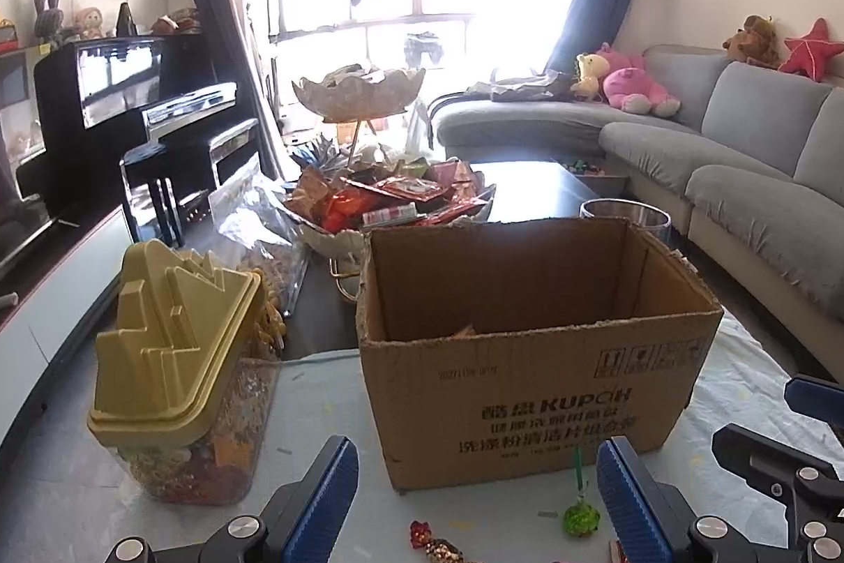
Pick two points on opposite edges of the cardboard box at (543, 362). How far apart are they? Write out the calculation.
True size ≈ 20.3 cm
Edge pixels: (531, 221), (553, 470)
Apparent size = √((553 - 531)² + (470 - 221)²) = 250 px
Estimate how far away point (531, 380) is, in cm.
25.3
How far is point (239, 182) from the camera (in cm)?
48.3
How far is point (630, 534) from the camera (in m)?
0.09
